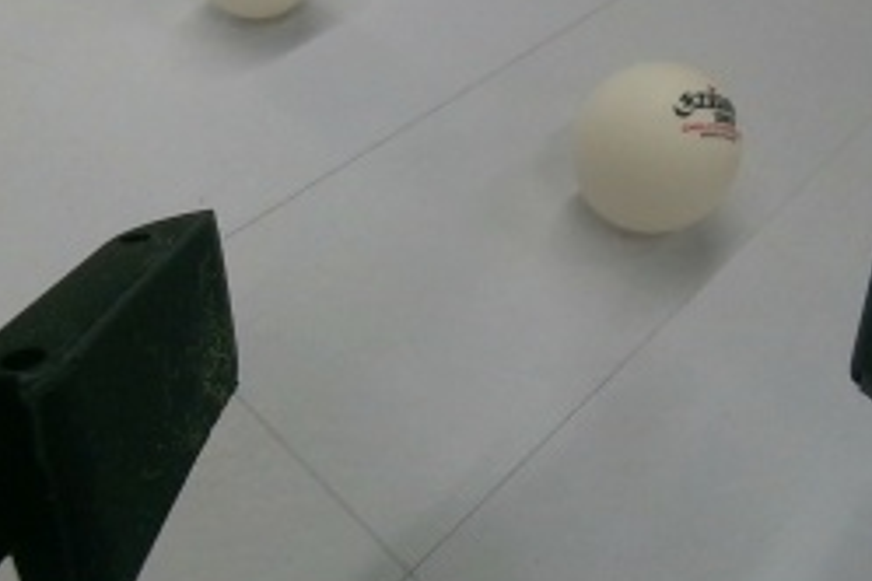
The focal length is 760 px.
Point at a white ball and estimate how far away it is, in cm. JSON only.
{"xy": [660, 152], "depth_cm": 16.3}
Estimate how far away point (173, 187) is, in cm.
19.1
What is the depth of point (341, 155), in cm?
20.2
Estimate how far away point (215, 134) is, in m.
0.205
